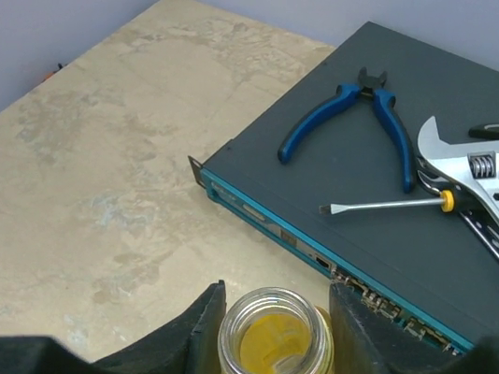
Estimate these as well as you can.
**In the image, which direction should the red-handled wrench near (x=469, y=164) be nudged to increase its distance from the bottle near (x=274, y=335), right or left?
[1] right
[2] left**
1

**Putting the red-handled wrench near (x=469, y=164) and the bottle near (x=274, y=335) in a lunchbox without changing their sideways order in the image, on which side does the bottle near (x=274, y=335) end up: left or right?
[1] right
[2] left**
2

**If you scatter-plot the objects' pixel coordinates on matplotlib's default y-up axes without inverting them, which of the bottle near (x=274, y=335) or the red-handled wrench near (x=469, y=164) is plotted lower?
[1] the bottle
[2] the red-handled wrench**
2

